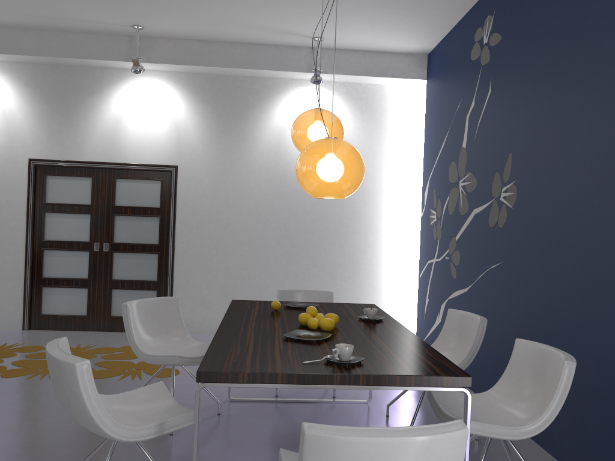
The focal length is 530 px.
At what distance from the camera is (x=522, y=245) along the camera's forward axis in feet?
12.6

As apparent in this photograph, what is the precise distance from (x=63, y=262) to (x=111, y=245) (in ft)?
2.01

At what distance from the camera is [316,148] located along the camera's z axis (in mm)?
2629

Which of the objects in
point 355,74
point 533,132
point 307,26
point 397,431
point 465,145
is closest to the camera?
point 397,431

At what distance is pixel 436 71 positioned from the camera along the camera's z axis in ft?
19.7

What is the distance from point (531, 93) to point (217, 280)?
4179 mm

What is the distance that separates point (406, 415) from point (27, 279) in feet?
15.8

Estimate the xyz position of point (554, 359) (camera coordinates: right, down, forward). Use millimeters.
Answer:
(1224, 643, 2644)

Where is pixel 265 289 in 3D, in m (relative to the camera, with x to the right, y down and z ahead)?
(-0.52, 0.73, 6.60)

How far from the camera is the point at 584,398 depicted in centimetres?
302

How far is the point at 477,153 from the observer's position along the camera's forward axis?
15.5ft

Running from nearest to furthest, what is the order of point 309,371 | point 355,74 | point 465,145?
point 309,371
point 465,145
point 355,74

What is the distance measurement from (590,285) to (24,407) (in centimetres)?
383

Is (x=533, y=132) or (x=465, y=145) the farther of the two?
(x=465, y=145)

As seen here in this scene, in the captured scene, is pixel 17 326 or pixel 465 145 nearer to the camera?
pixel 465 145

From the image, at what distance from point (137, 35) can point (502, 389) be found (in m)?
5.14

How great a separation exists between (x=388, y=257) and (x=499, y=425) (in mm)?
4291

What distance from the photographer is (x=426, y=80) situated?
6.42m

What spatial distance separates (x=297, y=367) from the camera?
2238mm

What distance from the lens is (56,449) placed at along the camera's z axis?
124 inches

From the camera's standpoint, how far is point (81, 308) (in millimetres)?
6474

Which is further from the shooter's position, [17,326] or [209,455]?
[17,326]

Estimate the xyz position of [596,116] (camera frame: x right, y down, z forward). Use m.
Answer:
(1.64, -0.65, 3.01)
